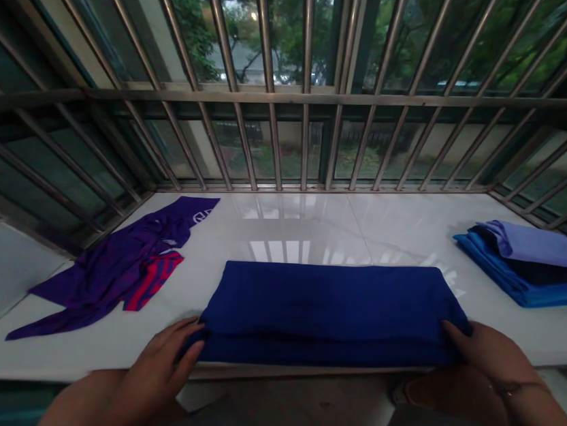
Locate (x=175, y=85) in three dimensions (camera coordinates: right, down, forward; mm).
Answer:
(-300, -476, 631)

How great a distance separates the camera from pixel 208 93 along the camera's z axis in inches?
23.72

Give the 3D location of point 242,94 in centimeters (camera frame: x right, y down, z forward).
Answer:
(-10.6, -42.7, 59.1)

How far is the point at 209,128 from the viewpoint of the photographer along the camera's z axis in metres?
0.688

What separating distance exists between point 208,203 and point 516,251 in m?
0.927

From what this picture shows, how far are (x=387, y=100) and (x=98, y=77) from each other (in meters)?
0.801

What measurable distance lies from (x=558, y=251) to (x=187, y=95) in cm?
105.2

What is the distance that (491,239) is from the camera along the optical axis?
1.619 ft

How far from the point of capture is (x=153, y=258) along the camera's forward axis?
591 millimetres

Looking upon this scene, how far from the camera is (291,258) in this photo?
55.18 inches

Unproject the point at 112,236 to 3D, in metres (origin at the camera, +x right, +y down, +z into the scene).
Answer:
(-0.509, 0.093, 0.702)

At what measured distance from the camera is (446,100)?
55.2 cm

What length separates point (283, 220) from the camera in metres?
1.089

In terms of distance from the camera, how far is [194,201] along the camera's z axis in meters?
0.842

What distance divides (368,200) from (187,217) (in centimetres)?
73.7

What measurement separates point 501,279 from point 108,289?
0.924m

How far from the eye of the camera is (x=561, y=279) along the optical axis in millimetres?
400
